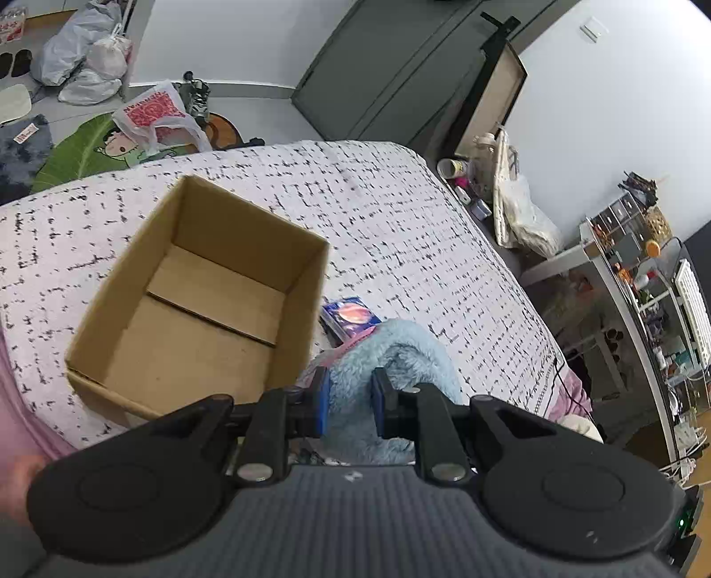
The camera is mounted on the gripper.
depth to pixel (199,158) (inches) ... 15.1
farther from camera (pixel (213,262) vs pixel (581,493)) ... pixel (213,262)
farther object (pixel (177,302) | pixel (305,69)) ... pixel (305,69)
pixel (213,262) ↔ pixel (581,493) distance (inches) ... 13.8
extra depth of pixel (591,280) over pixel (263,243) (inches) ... 23.1
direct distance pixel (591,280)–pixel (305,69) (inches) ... 63.6
